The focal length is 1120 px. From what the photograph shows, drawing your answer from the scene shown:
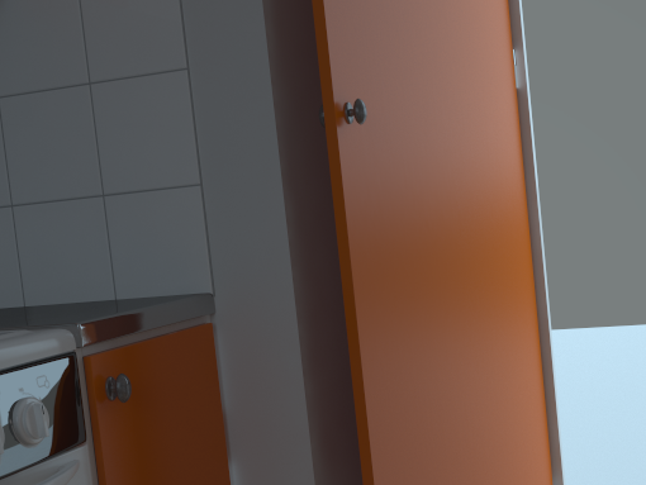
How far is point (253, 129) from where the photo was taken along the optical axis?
180 centimetres

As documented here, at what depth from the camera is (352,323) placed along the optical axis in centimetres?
174

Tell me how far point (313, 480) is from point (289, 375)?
175 millimetres

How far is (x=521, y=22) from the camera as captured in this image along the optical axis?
2.51 meters

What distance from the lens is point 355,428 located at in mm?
1976

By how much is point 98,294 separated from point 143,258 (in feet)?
0.36

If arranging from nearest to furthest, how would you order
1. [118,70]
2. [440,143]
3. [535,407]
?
1. [118,70]
2. [440,143]
3. [535,407]

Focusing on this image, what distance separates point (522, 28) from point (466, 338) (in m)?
0.79

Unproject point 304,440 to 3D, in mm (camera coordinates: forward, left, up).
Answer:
(1809, 29, -319)

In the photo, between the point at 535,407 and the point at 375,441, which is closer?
the point at 375,441

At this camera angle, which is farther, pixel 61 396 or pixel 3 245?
pixel 3 245

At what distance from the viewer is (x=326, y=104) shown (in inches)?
68.4

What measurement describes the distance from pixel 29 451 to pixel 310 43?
34.6 inches

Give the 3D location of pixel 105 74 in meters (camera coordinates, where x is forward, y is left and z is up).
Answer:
(1.90, 0.36, 0.28)

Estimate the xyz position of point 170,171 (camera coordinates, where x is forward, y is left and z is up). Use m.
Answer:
(1.87, 0.25, 0.12)

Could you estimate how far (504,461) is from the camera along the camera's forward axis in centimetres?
226

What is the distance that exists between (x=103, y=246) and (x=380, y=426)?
0.56 metres

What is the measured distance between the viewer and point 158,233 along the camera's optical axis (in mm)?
1883

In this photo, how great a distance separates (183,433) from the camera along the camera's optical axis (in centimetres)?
173

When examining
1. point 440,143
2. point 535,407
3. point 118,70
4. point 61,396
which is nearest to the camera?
point 61,396

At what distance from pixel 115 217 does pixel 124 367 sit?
0.38 meters

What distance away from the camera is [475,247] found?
2.21 meters

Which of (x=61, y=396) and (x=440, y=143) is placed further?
(x=440, y=143)
